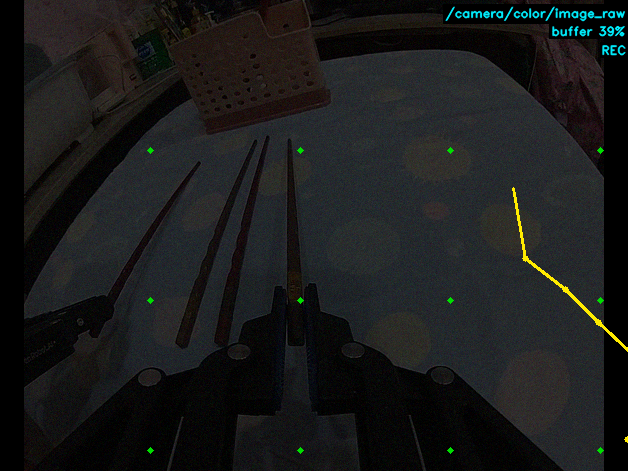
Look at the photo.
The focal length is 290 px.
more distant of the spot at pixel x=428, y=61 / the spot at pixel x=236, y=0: spot at pixel x=236, y=0
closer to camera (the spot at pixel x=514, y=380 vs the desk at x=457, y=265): spot at pixel x=514, y=380
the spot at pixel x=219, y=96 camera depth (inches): 13.3
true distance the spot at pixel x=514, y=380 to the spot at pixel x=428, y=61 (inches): 18.7
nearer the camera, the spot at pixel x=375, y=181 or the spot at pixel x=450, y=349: spot at pixel x=450, y=349
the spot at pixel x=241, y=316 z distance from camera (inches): 6.8
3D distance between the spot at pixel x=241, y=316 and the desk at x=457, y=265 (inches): 5.4
